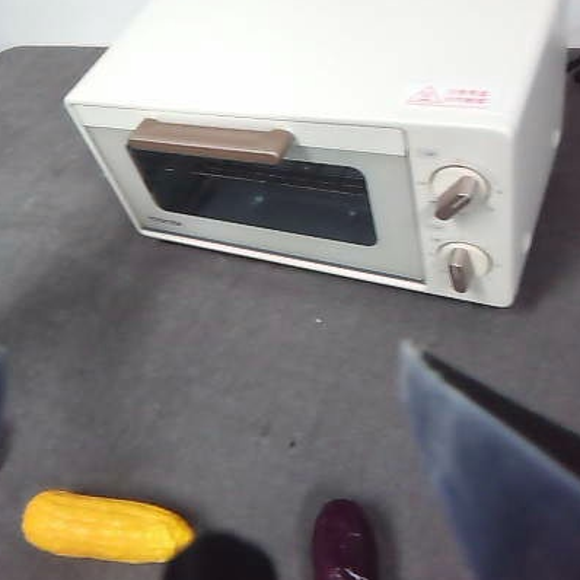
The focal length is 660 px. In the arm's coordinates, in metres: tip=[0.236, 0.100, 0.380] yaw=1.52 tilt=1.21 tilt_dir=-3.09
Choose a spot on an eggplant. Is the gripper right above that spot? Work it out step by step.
Eggplant: pixel (346, 545)
Where the gripper would land: below the picture
Gap right in the picture ≈ 0.011 m
Gap up in the picture ≈ 0.093 m
Picture right, in the arm's axes = (cos(yaw), sin(yaw)) = (cos(1.52), sin(1.52)) = (0.051, 0.999)
Picture up, in the arm's axes = (-sin(yaw), cos(yaw)) = (-0.999, 0.051)
Move = gap right × picture right + gap up × picture up = 0.011 × (0.051, 0.999) + 0.093 × (-0.999, 0.051) = (-0.092, 0.016) m
New position = tip + move = (0.236, 0.100) + (-0.092, 0.016) = (0.144, 0.116) m
Distance to move = √((-0.092)² + 0.016²) = 0.093 m
Lined up (within 0.02 m)? 0.093 ≥ 0.02, so no
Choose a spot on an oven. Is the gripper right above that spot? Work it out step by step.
Oven: pixel (331, 123)
Where the gripper would land: below the picture
Gap right in the picture ≈ 0.046 m
Gap up in the picture ≈ 0.297 m
Picture right, in the arm's axes = (cos(yaw), sin(yaw)) = (cos(1.52), sin(1.52)) = (0.051, 0.999)
Picture up, in the arm's axes = (-sin(yaw), cos(yaw)) = (-0.999, 0.051)
Move = gap right × picture right + gap up × picture up = 0.046 × (0.051, 0.999) + 0.297 × (-0.999, 0.051) = (-0.294, 0.061) m
New position = tip + move = (0.236, 0.100) + (-0.294, 0.061) = (-0.058, 0.161) m
Distance to move = √((-0.294)² + 0.061²) = 0.300 m
Lined up (within 0.02 m)? 0.300 ≥ 0.02, so no
